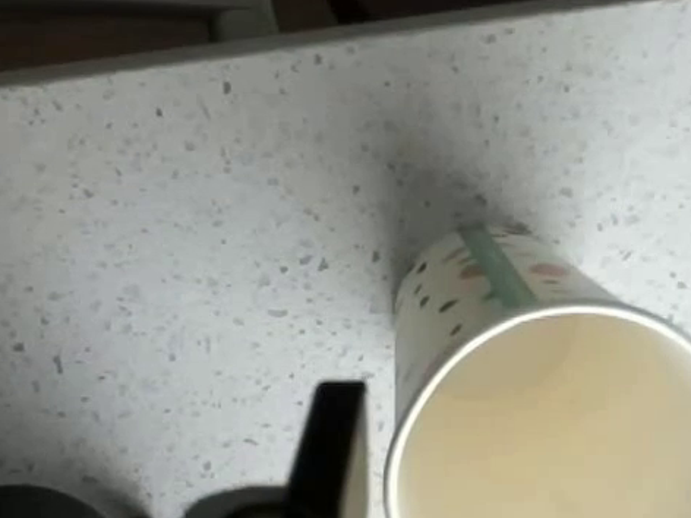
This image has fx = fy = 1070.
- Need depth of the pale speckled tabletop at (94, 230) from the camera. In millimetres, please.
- 340 millimetres
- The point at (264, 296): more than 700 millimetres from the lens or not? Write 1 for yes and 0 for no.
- 0
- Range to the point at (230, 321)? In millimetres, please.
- 352 millimetres
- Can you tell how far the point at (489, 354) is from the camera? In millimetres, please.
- 341 millimetres
